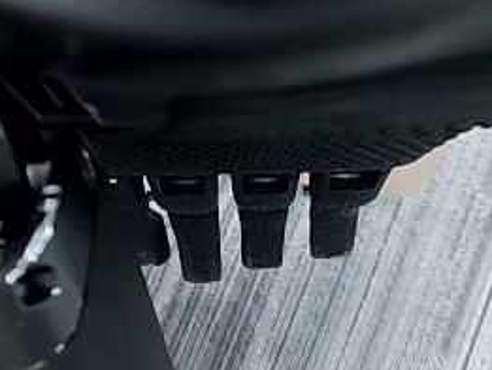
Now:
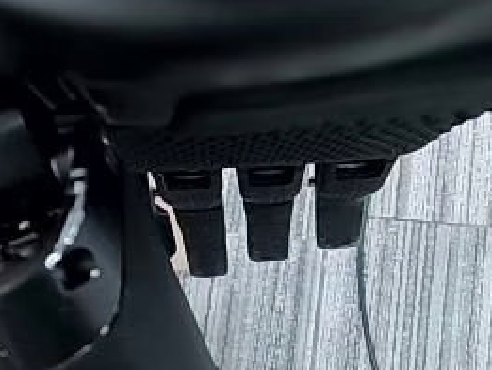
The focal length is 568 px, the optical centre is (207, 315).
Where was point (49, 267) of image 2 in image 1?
moved
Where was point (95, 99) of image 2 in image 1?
on the gripper
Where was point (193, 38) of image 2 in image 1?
on the gripper
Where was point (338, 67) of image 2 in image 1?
on the gripper
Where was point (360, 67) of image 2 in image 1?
on the gripper
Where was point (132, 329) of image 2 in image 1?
on the gripper
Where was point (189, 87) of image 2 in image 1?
on the gripper
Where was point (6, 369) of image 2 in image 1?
on the gripper
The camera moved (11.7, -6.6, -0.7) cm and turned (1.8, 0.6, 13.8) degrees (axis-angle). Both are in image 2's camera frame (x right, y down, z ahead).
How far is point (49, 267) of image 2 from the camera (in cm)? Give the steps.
In image 1: it moved, so can't triangulate
Depth ≈ 6.0 cm
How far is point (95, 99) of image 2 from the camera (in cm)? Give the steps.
In image 1: it moves with the camera, so can't triangulate
Depth ≈ 5.6 cm
